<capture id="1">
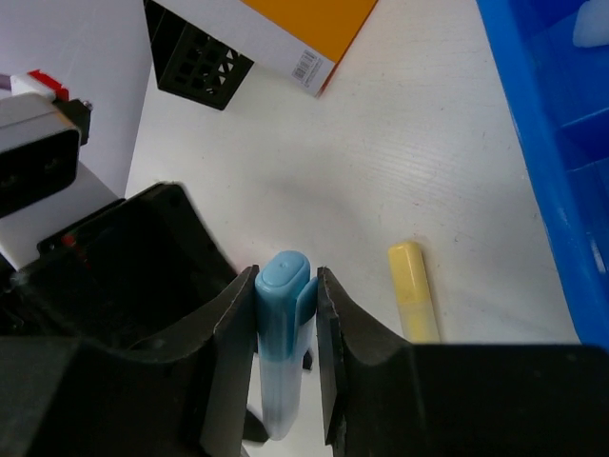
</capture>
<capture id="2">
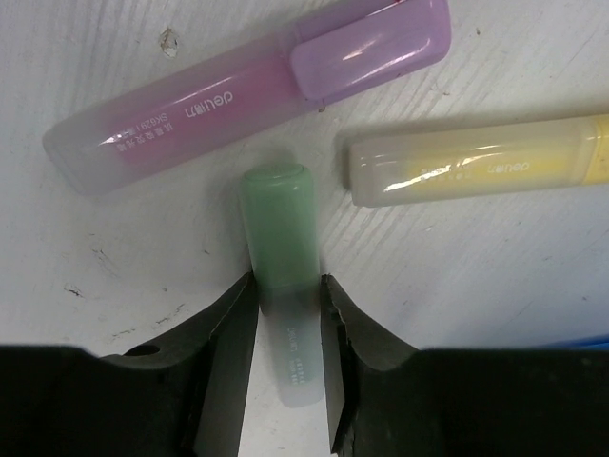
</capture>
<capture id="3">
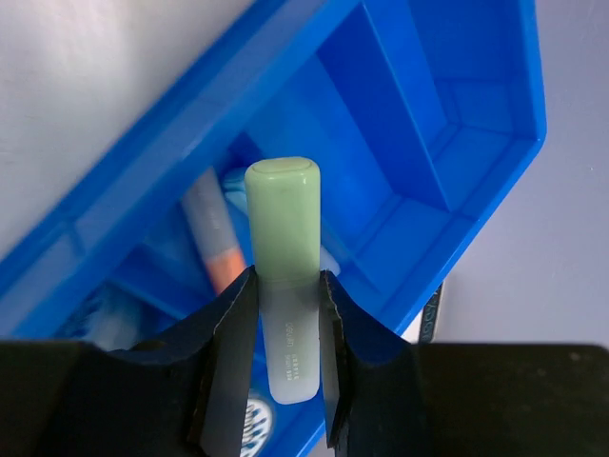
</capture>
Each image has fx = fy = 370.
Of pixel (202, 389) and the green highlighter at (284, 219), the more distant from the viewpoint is the green highlighter at (284, 219).
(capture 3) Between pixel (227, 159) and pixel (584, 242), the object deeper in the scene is pixel (584, 242).
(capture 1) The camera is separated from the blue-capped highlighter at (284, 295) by 12.3 cm.
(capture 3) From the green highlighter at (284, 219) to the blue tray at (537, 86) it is 22.1 cm.
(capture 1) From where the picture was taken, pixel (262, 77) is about 43.7 cm away.
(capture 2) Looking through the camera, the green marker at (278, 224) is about 11.9 cm away.
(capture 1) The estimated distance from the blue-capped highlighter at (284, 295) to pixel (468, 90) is 20.2 cm.
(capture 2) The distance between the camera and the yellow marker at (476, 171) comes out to 11.8 cm.
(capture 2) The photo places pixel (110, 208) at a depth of 12.7 cm.
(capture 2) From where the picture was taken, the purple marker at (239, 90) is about 9.9 cm away.
